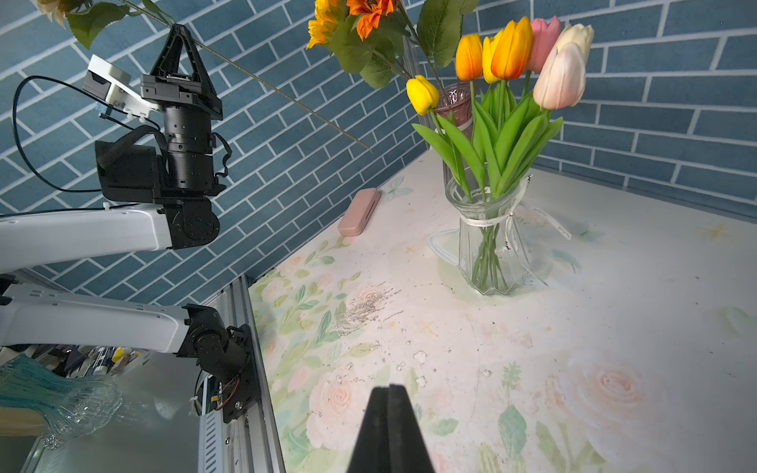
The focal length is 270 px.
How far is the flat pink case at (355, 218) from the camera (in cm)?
76.7
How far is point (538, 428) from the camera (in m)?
0.314
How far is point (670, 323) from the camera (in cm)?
33.2
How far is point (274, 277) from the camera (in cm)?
72.4
